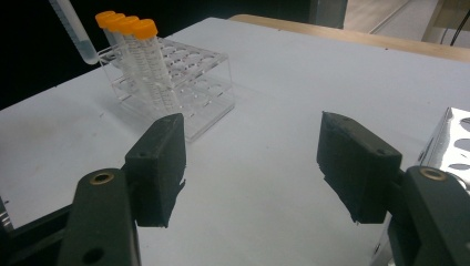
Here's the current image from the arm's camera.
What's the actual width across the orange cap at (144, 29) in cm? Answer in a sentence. Side to side, the width of the orange cap at (144, 29) is about 1.9cm.
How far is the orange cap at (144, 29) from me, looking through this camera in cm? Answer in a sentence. The camera is separated from the orange cap at (144, 29) by 21.2cm.
